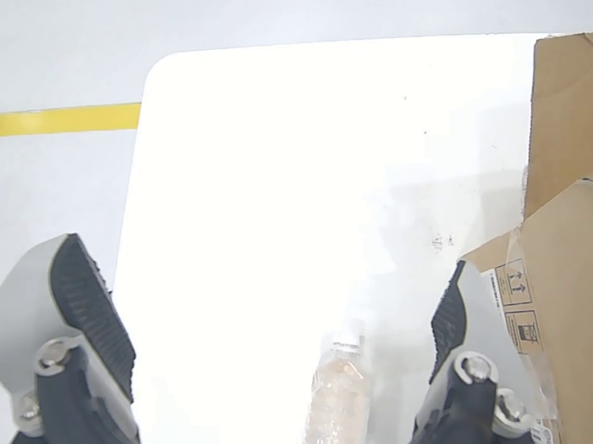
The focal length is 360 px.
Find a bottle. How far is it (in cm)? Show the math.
Pixel: (335, 433)
Opposite edges: (311, 400), (369, 408)
Size in the image = √((369 − 311)² + (408 − 400)²) = 59 px
Physical size ≈ 6.4 cm
Distance from the camera = focal length × physical size / size in the image = 360 × 6.4 / 59 = 39.1 cm
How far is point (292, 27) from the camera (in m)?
1.213
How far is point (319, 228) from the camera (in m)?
0.449
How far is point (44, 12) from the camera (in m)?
1.410
